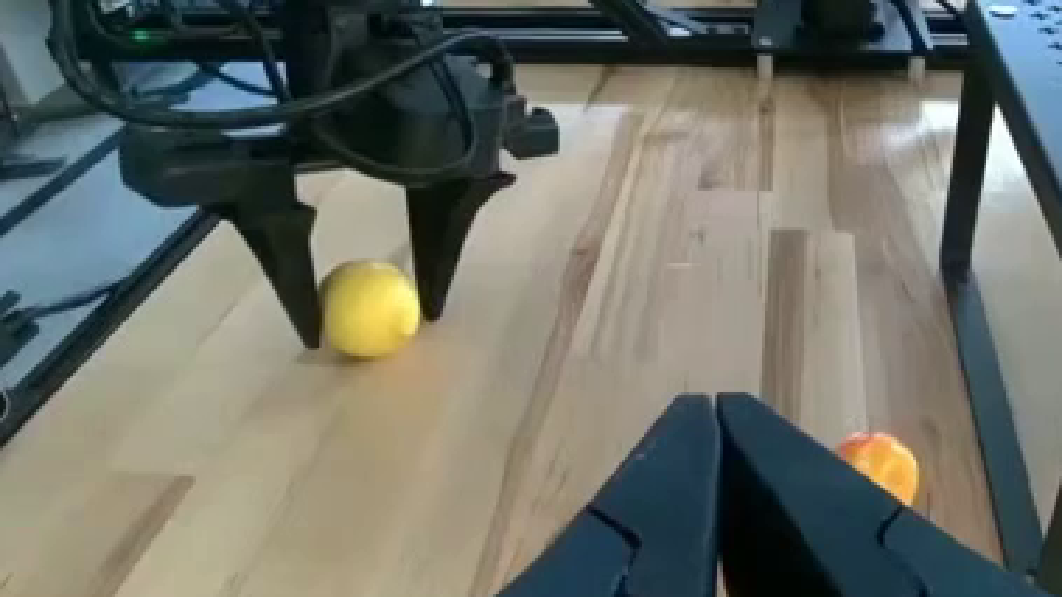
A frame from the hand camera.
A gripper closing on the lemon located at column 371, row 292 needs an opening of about 4.2 cm.
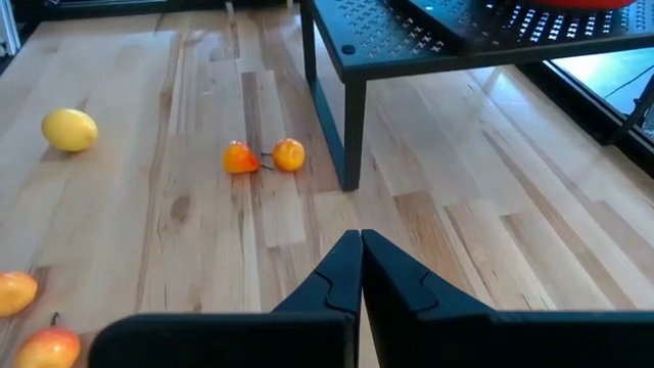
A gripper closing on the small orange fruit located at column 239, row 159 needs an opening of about 3.1 cm.
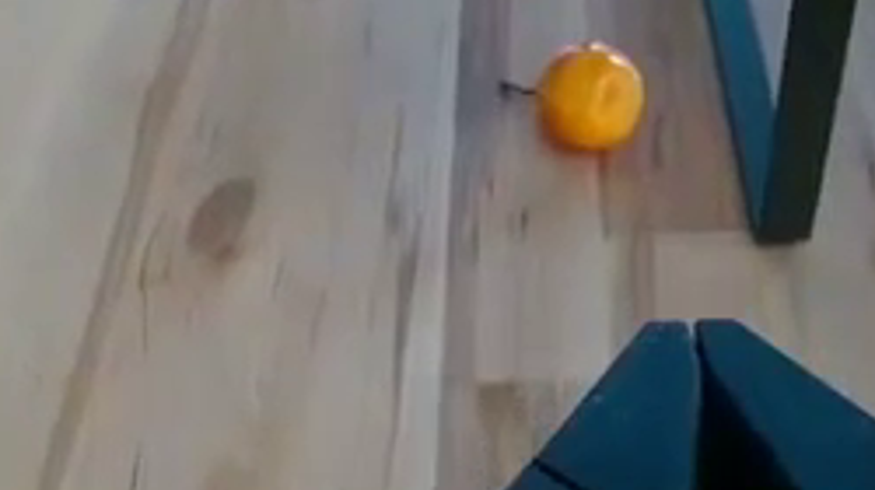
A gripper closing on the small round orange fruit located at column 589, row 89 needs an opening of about 3.0 cm.
